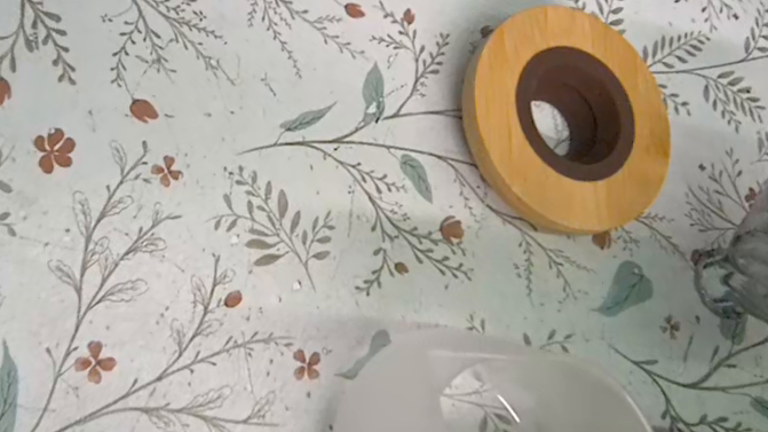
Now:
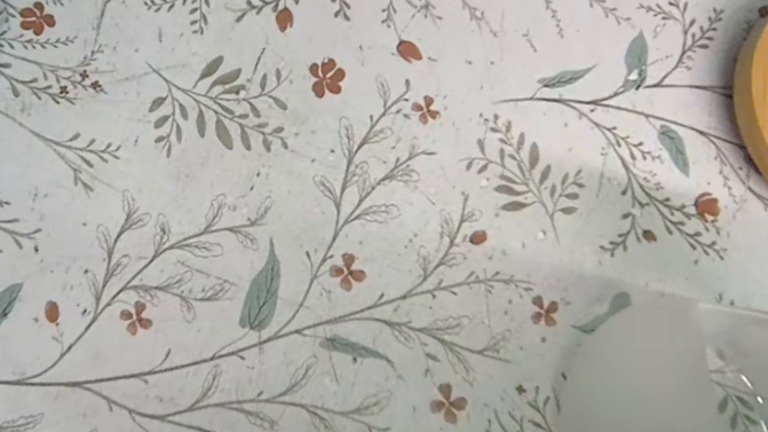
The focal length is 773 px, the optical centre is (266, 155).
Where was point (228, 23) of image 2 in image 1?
out of view
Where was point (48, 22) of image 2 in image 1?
out of view
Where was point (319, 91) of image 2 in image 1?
[48, 166]
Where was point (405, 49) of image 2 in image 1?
[139, 109]
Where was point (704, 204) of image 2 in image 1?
[449, 228]
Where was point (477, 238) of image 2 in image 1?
[232, 300]
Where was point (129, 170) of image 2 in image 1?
out of view
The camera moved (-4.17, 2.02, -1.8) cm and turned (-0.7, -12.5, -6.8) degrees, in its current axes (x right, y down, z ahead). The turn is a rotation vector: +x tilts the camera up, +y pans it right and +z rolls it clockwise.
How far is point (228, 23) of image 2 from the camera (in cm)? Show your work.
In image 1: out of view, so can't triangulate
Estimated depth ≈ 34.1 cm
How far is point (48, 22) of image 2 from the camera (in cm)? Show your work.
In image 1: out of view, so can't triangulate
Estimated depth ≈ 33.4 cm
